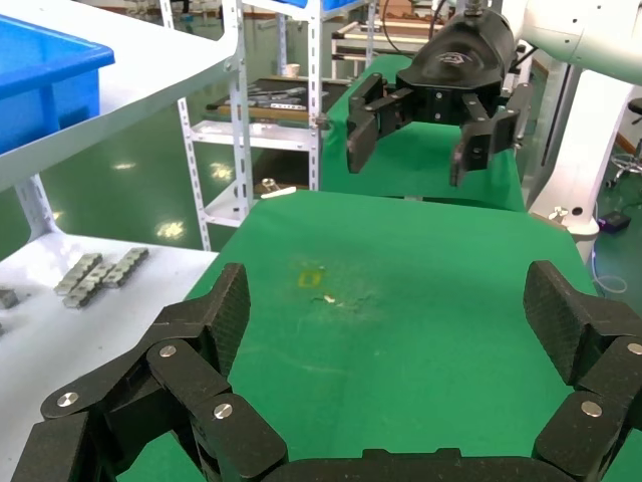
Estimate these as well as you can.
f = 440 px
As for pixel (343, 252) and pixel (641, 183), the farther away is pixel (641, 183).
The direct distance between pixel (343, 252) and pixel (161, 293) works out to thirty-five centimetres.
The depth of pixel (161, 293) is eighty-two centimetres.
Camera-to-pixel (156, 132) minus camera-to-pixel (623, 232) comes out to one hundred seven centimetres.
